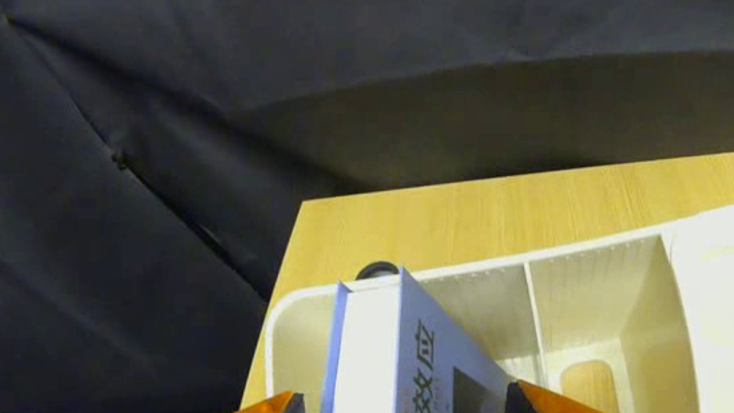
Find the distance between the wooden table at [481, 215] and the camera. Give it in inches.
I'd say 19.8 in.
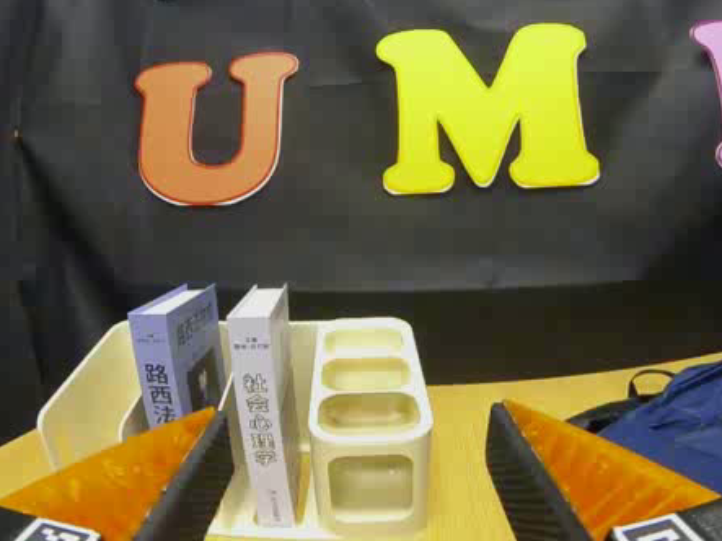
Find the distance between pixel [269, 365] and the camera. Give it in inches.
I'd say 15.3 in.
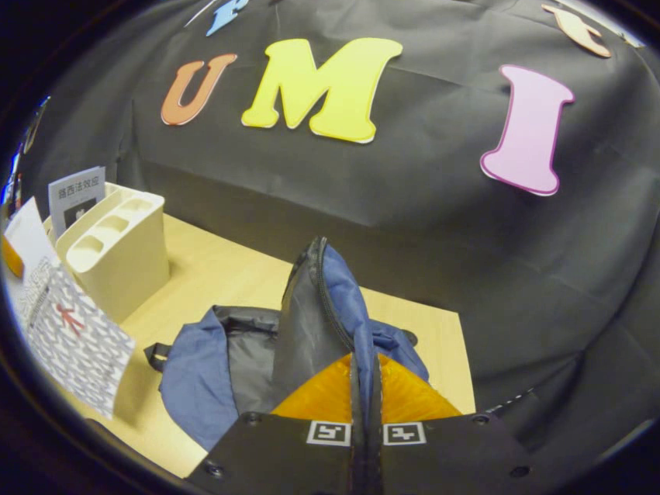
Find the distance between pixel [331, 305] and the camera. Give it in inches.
I'd say 6.1 in.
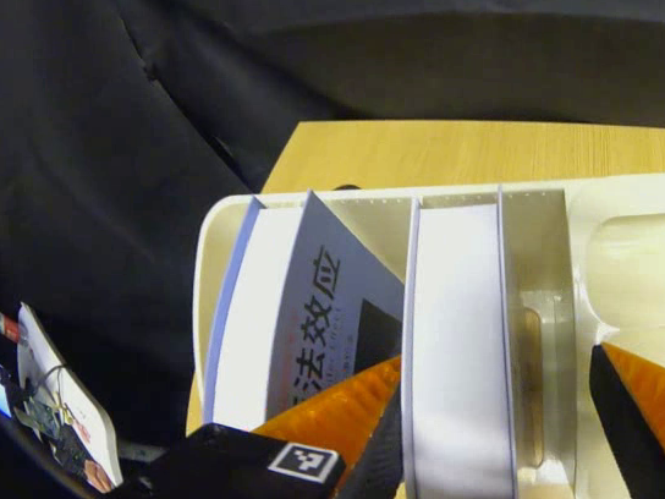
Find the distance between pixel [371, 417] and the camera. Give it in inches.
I'd say 4.4 in.
